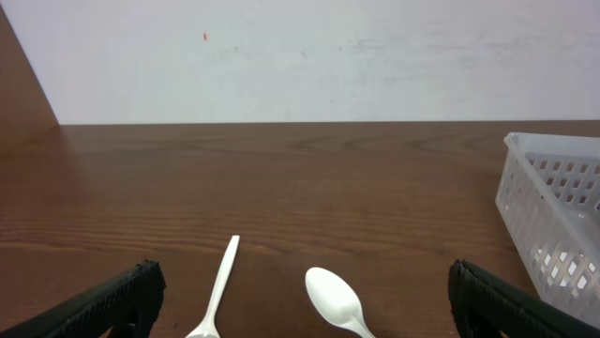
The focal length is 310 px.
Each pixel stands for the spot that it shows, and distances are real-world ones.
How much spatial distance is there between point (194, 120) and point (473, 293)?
0.633 meters

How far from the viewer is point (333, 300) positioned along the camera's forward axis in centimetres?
26.8

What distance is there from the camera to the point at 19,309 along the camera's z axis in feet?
0.923

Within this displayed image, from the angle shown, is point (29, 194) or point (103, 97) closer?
point (29, 194)

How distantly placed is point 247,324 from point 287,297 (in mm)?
43

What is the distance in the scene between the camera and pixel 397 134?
22.15 inches

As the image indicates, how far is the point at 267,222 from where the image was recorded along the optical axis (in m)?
0.373

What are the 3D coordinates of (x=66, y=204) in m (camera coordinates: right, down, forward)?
(-0.328, 0.048, 0.417)

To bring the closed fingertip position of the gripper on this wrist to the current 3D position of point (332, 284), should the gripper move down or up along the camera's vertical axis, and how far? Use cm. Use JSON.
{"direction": "down", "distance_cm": 7.2}

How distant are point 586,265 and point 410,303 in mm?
131

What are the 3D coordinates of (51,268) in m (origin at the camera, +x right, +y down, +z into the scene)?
(-0.268, 0.105, 0.322)

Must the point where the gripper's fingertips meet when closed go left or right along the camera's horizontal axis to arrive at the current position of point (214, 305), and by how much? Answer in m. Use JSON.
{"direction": "left", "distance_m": 0.080}

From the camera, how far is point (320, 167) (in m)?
0.476

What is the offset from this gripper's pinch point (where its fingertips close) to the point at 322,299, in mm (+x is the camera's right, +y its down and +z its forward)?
(19, 81, 174)

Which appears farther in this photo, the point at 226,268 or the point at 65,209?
the point at 65,209

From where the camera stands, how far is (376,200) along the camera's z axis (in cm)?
40.0

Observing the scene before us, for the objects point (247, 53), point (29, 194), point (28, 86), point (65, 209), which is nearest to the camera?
point (65, 209)

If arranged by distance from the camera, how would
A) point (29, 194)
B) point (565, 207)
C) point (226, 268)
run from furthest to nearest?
point (29, 194)
point (565, 207)
point (226, 268)

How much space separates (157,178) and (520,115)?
0.664 metres

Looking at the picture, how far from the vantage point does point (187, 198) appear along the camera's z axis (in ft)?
1.372

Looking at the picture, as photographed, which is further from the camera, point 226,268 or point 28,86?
point 28,86

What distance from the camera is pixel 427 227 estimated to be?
0.354 metres

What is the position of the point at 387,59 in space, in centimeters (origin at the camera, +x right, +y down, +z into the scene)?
(15.2, -19.6, 54.1)

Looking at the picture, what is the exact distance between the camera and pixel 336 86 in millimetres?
574

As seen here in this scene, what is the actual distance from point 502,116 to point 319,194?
42.6cm

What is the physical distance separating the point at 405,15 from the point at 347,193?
0.321 meters

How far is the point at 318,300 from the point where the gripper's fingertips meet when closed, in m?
0.191
